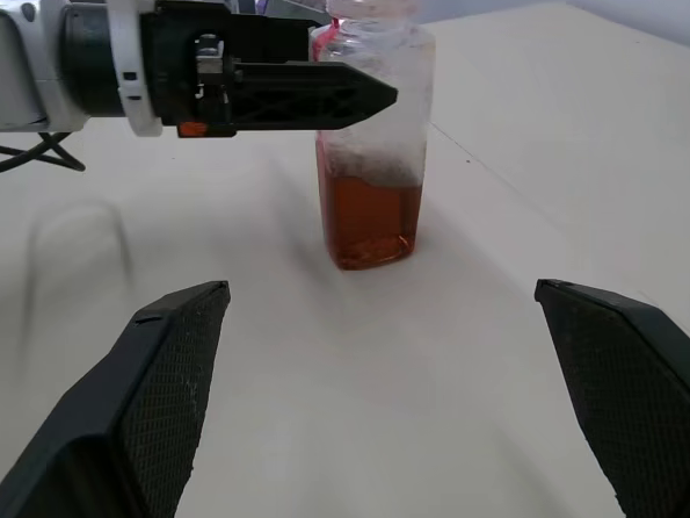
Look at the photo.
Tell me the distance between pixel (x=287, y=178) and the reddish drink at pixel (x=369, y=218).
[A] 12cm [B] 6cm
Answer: A
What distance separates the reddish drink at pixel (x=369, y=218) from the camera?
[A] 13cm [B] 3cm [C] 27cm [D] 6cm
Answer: C
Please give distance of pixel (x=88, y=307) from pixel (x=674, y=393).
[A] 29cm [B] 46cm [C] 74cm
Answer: A
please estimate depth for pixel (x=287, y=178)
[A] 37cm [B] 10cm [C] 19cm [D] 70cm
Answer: A
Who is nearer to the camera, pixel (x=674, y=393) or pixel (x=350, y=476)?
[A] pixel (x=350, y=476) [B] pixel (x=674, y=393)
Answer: B
